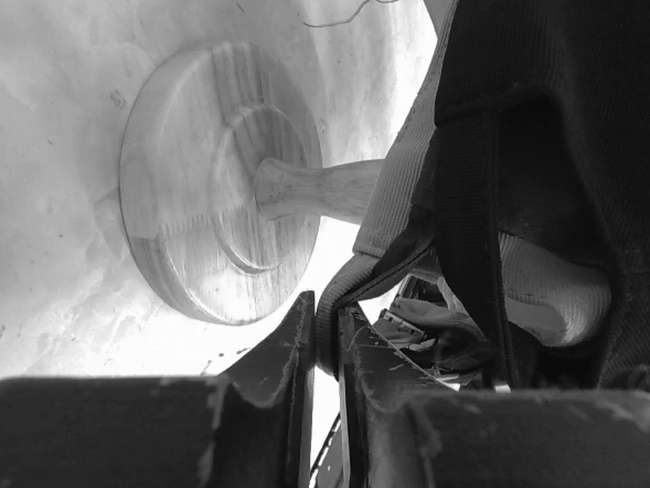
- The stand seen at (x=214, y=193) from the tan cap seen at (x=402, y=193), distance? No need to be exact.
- 108 millimetres.
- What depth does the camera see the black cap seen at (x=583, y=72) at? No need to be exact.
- 113 millimetres.
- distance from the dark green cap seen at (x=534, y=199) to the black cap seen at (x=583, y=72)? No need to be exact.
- 35 millimetres.
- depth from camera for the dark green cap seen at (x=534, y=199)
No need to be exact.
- 117 millimetres.
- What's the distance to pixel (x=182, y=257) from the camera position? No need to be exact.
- 196 millimetres.
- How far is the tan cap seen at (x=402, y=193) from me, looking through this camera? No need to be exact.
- 133 millimetres.
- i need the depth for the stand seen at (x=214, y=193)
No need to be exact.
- 208 millimetres.
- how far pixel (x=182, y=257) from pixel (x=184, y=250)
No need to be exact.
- 3 millimetres.
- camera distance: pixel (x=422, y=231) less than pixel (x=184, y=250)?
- Yep.
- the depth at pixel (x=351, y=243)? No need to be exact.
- 412 millimetres.
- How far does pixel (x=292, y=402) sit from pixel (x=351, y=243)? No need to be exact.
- 344 millimetres.
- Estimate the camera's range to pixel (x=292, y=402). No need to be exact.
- 71 millimetres.
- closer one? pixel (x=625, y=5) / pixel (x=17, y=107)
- Pixel (x=625, y=5).
